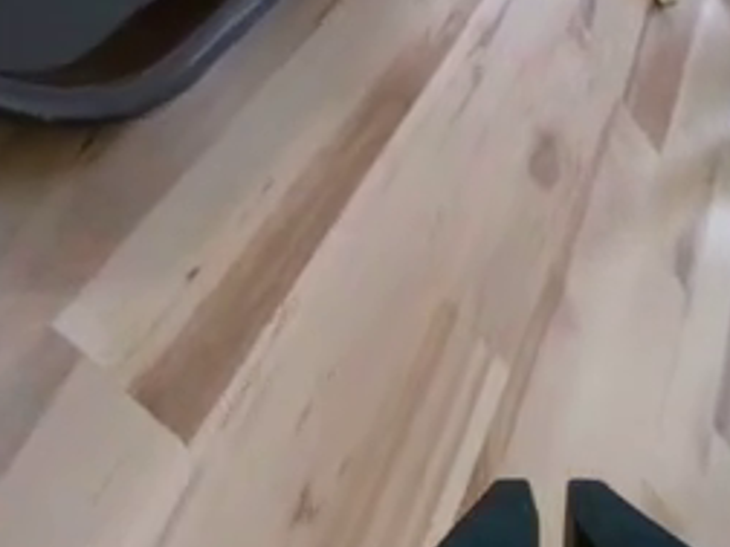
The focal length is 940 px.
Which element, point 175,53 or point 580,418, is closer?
point 175,53

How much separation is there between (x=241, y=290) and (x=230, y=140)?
48 millimetres

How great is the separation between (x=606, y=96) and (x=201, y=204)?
0.916ft

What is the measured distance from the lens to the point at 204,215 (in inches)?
10.68

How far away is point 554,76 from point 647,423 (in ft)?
0.554

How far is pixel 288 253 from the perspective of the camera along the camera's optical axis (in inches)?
11.36

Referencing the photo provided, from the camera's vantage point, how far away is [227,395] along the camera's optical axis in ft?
0.834

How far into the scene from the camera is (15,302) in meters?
0.224

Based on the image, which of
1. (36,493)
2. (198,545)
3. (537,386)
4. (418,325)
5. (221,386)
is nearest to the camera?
(36,493)

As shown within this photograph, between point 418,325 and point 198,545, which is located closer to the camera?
point 198,545

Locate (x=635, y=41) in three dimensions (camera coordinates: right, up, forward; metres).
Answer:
(0.154, 0.130, 0.531)

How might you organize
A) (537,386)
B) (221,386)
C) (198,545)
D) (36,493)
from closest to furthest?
1. (36,493)
2. (198,545)
3. (221,386)
4. (537,386)

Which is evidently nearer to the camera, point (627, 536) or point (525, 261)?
point (627, 536)

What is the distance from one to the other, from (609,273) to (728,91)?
268 millimetres

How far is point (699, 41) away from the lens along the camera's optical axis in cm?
60.7

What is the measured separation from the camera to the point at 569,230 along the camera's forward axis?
40.9cm

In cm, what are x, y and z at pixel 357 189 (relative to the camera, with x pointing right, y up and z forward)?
(-0.2, 2.7, 32.1)

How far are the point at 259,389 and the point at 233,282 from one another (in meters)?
0.031

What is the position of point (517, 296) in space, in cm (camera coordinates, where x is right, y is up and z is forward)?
(6.0, -0.9, 36.5)

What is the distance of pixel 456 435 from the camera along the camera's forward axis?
312mm

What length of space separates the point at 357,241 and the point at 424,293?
31 millimetres

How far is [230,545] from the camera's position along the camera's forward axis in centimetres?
23.8

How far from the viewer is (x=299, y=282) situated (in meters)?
0.287
